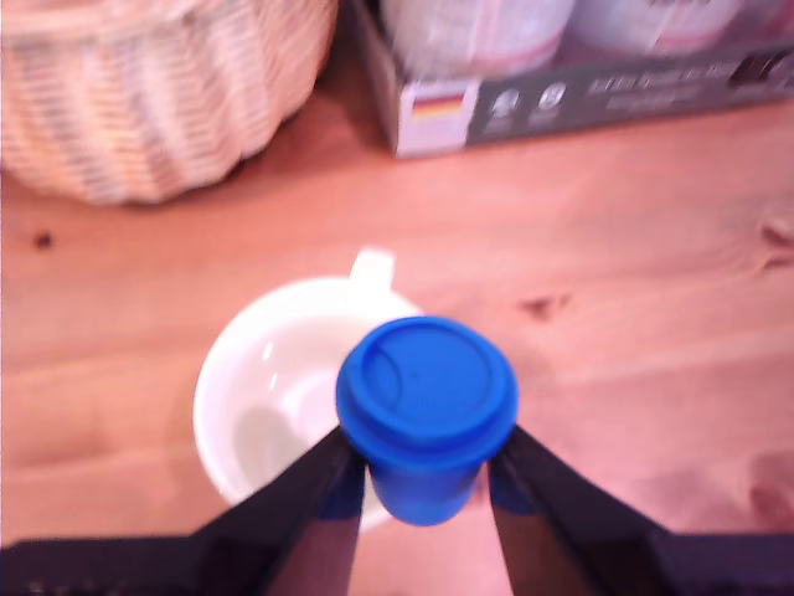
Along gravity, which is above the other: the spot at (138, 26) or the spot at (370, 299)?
The spot at (138, 26) is higher.
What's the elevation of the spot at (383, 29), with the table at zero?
It's 0.054 m up.
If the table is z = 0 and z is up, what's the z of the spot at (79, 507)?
Its height is 0.000 m.
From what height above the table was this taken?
The camera is at 0.253 m.
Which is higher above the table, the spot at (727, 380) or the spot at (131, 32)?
The spot at (131, 32) is higher.
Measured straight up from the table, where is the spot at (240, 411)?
Its height is 0.056 m.
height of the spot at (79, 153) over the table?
It's 0.055 m up.
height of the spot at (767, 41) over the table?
Its height is 0.054 m.
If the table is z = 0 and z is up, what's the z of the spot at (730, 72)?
It's 0.035 m up.
